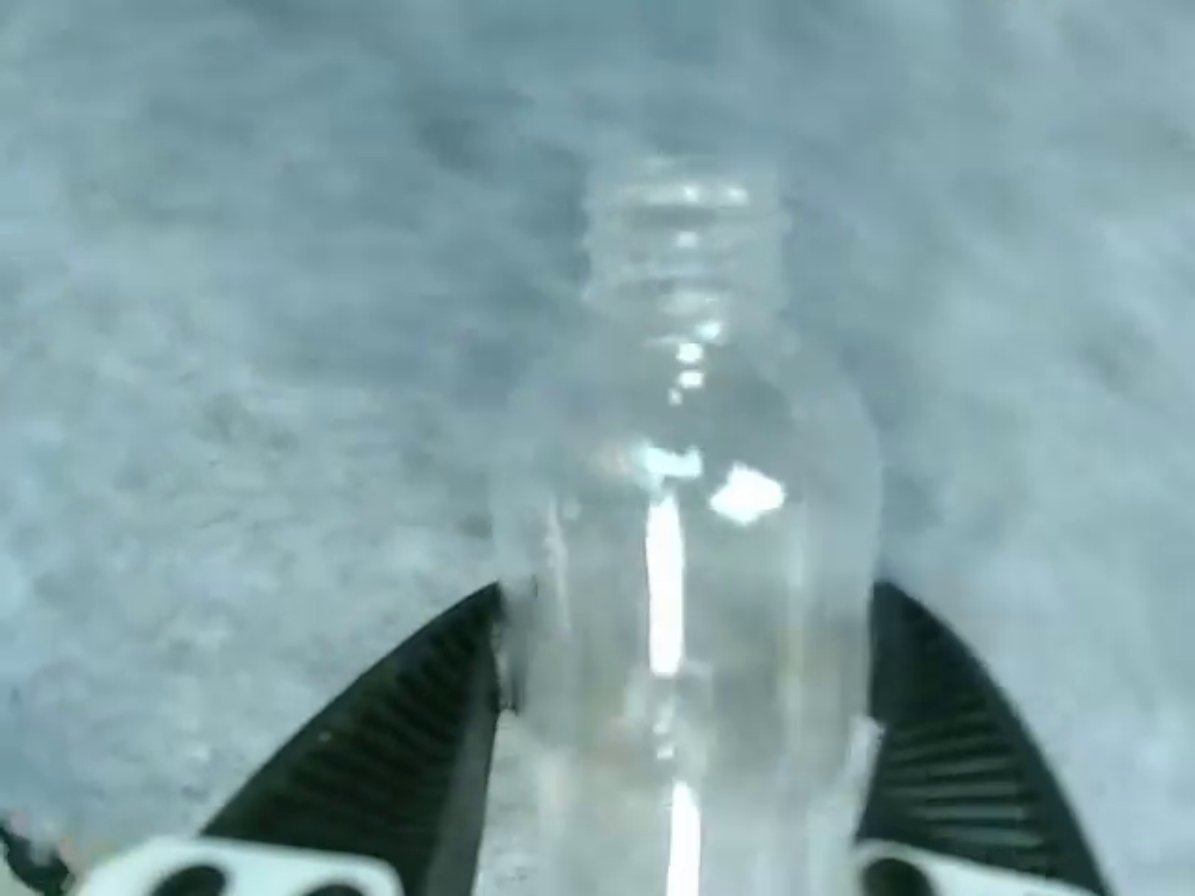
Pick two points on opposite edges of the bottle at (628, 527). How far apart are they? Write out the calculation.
Actual span ~ 5.3 cm
Endpoints: (495, 527), (876, 527)
Span in the image = 876 - 495 = 381 px
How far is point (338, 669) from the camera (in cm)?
14.7
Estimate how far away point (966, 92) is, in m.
0.09
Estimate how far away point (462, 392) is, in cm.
11.5
